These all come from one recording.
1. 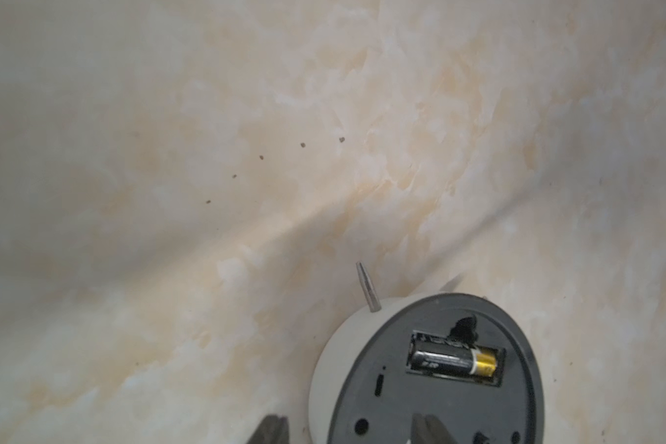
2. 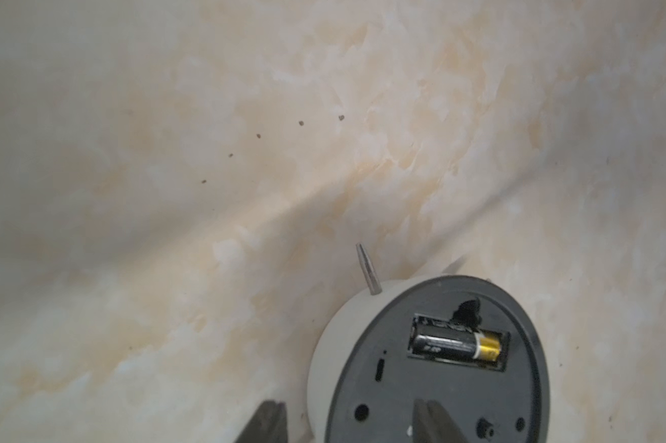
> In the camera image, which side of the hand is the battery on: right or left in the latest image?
Right
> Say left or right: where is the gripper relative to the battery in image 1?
Left
